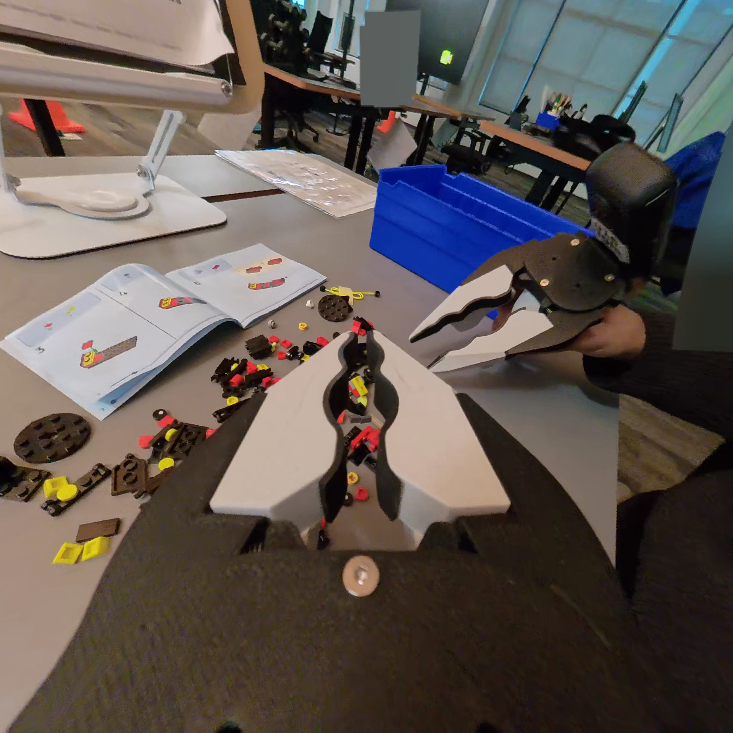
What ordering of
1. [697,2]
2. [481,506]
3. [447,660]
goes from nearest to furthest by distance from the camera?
[447,660], [481,506], [697,2]

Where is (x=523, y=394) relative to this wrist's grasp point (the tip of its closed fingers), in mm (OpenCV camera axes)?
(164, 43, 167)

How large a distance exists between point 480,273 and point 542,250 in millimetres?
50

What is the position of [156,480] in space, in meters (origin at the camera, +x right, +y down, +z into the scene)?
(-0.117, 0.064, 0.172)

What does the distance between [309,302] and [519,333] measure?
0.203 m

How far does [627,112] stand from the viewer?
213.3 cm

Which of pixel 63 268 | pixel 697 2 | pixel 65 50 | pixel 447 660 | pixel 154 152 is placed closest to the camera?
pixel 447 660

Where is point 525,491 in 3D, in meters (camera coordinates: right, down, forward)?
(0.035, 0.027, 0.068)

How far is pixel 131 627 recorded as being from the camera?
0.048 m

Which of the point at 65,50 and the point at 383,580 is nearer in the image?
the point at 383,580

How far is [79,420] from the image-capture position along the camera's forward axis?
188 mm

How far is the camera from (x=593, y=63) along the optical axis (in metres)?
4.586

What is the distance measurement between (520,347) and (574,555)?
204 millimetres

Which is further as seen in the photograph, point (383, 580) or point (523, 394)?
point (523, 394)

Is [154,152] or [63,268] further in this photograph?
[154,152]

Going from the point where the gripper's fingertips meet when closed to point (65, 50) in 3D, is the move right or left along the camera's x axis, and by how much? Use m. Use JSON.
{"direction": "left", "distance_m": 0.217}

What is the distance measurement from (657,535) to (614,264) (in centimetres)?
19.5

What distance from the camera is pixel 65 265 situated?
0.916 ft

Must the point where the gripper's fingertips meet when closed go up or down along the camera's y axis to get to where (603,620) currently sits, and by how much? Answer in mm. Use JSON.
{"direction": "down", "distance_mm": 54}

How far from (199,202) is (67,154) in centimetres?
247.1

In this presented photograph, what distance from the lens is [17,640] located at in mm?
126

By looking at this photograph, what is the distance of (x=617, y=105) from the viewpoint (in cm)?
472.9

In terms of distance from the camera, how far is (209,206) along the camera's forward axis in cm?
42.1

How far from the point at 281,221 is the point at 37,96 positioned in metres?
0.260

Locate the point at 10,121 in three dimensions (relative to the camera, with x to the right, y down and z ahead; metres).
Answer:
(-2.370, -1.629, 2.045)

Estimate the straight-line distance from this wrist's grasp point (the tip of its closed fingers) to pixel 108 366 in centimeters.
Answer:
18.7

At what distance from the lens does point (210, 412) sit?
0.712 ft
